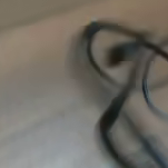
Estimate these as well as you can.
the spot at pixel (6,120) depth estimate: 48.8 centimetres
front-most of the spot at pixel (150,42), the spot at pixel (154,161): the spot at pixel (154,161)
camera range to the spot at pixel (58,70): 53.4 centimetres
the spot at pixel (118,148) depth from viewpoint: 47.3 centimetres
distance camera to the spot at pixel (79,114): 49.7 centimetres
